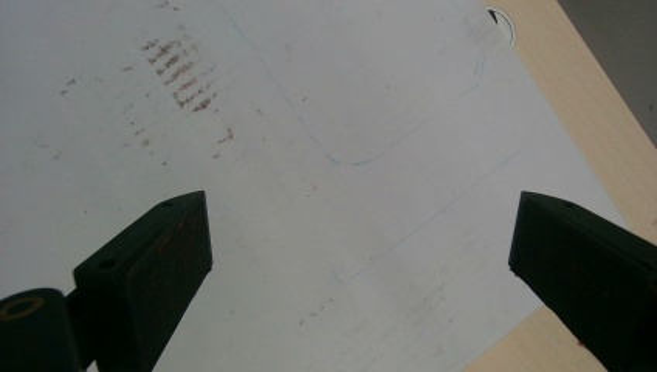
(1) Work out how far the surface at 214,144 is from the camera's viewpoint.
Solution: It's roughly 11.0 inches from the lens.
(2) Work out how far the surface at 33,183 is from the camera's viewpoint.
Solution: It's roughly 10.4 inches from the lens.
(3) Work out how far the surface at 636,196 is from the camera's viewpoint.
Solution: It's roughly 13.0 inches from the lens.
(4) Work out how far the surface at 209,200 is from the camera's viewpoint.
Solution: It's roughly 10.9 inches from the lens.
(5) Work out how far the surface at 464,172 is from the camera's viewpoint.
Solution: It's roughly 11.8 inches from the lens.
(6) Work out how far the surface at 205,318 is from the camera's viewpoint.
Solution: It's roughly 10.7 inches from the lens.
